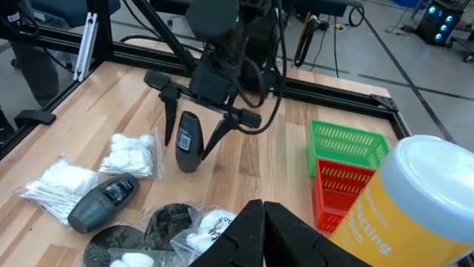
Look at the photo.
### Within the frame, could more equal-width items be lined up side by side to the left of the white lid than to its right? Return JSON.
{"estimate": "yes"}

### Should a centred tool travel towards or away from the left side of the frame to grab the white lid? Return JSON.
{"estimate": "away from"}

